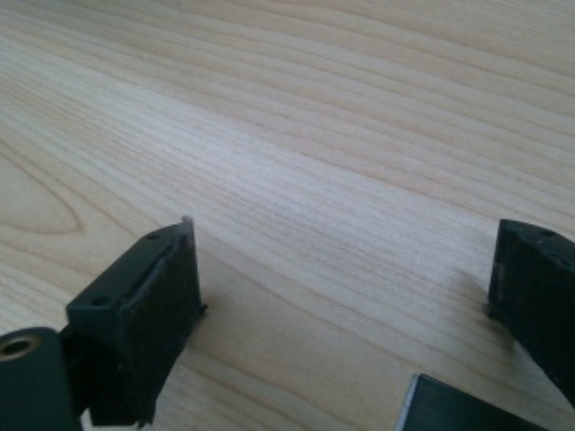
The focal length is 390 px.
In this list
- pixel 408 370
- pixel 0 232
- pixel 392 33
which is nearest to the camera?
pixel 408 370

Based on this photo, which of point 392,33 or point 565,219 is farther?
point 392,33

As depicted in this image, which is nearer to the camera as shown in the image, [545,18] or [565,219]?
[565,219]

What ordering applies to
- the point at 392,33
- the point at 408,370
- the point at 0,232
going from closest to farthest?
the point at 408,370 → the point at 0,232 → the point at 392,33

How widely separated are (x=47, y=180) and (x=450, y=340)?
137mm

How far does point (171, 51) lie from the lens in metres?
0.163

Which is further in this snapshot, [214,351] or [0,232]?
[0,232]

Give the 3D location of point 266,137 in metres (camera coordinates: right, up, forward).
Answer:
(-0.007, 0.028, 0.139)

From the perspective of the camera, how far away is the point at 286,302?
0.112 meters

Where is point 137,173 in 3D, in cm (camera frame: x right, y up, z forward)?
(-5.0, 1.4, 13.5)

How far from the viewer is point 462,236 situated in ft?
0.388

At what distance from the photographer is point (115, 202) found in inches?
5.13

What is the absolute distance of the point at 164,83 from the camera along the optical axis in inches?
6.07

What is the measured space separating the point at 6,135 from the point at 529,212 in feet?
0.597

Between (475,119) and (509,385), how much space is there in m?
0.090

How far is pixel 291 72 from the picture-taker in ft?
0.504

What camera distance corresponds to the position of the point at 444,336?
0.105 m

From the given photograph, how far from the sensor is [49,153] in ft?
0.461

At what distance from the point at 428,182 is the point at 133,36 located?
0.445ft

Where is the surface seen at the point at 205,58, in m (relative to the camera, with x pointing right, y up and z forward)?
(-0.033, 0.064, 0.160)

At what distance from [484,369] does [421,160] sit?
6.8 cm

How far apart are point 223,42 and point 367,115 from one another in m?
0.070

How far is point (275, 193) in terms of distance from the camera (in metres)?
0.129
